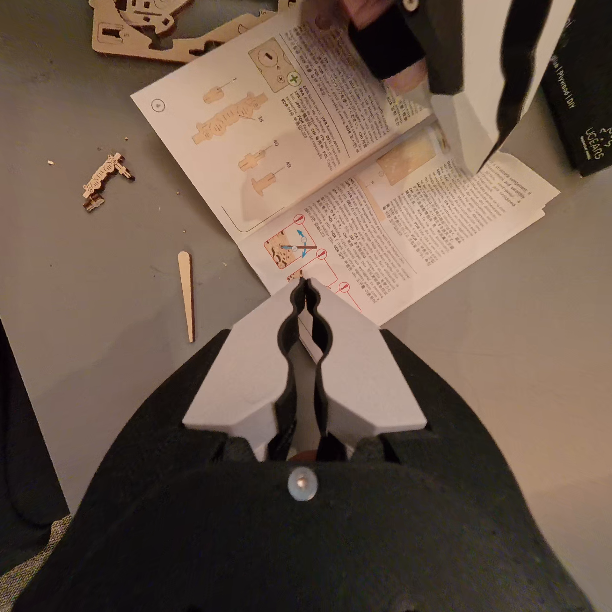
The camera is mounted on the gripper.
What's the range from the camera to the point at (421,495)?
1.9 in
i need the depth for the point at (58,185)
6.0 in
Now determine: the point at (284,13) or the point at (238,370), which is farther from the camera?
the point at (284,13)
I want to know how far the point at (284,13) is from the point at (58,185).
6.5 in
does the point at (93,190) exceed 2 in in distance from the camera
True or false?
true
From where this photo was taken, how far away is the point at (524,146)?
6.2 in
